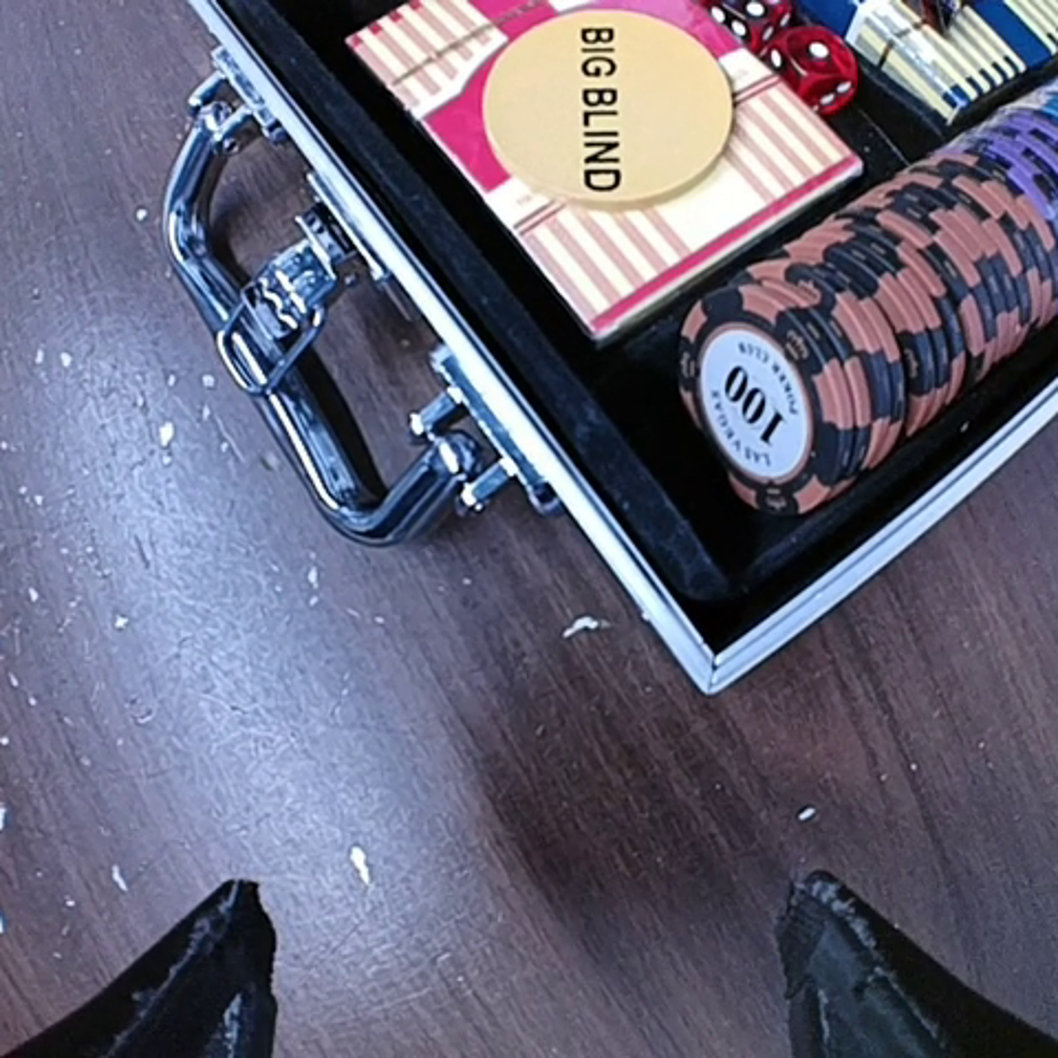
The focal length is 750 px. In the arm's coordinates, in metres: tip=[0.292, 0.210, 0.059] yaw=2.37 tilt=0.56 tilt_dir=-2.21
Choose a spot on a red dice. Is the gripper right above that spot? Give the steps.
Red dice: pixel (810, 56)
Going straight down, the gripper lands at: (548, 832)
Offset right in the picture: about 0.062 m
Offset up in the picture: about 0.158 m
Picture right, in the arm's axes = (cos(yaw), sin(yaw)) = (cos(2.37), sin(2.37)) = (-0.717, 0.697)
Picture up, in the arm's axes = (-sin(yaw), cos(yaw)) = (-0.697, -0.717)
Move = offset right * picture right + offset up * picture up = 0.062 * (-0.717, 0.697) + 0.158 * (-0.697, -0.717) = (-0.155, -0.070) m
Goal = tip + move = (0.292, 0.210) + (-0.155, -0.070) = (0.137, 0.140) m
Distance to move = sqrt((-0.155)^2 + (-0.070)^2) = 0.170 m
Lined up (within 0.02 m)? 0.170 >= 0.02, so no
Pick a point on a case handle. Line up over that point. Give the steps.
Case handle: pixel (267, 320)
Going straight down, the gripper lands at: (548, 832)
Offset right in the picture: about -0.050 m
Offset up in the picture: about 0.099 m
Picture right, in the arm's axes = (cos(yaw), sin(yaw)) = (cos(2.37), sin(2.37)) = (-0.717, 0.697)
Picture up, in the arm's axes = (-sin(yaw), cos(yaw)) = (-0.697, -0.717)
Move = offset right * picture right + offset up * picture up = -0.050 * (-0.717, 0.697) + 0.099 * (-0.697, -0.717) = (-0.033, -0.106) m
Goal = tip + move = (0.292, 0.210) + (-0.033, -0.106) = (0.259, 0.104) m
Distance to move = sqrt((-0.033)^2 + (-0.106)^2) = 0.111 m
Lined up already (within 0.02 m)? 0.111 >= 0.02, so no
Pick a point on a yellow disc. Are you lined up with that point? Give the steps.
Yellow disc: pixel (609, 109)
Going straight down, the gripper lands at: (548, 832)
Offset right in the picture: about 0.017 m
Offset up in the picture: about 0.133 m
Picture right, in the arm's axes = (cos(yaw), sin(yaw)) = (cos(2.37), sin(2.37)) = (-0.717, 0.697)
Picture up, in the arm's axes = (-sin(yaw), cos(yaw)) = (-0.697, -0.717)
Move = offset right * picture right + offset up * picture up = 0.017 * (-0.717, 0.697) + 0.133 * (-0.697, -0.717) = (-0.105, -0.084) m
Goal = tip + move = (0.292, 0.210) + (-0.105, -0.084) = (0.187, 0.126) m
Distance to move = sqrt((-0.105)^2 + (-0.084)^2) = 0.134 m
Lined up (within 0.02 m)? 0.134 >= 0.02, so no
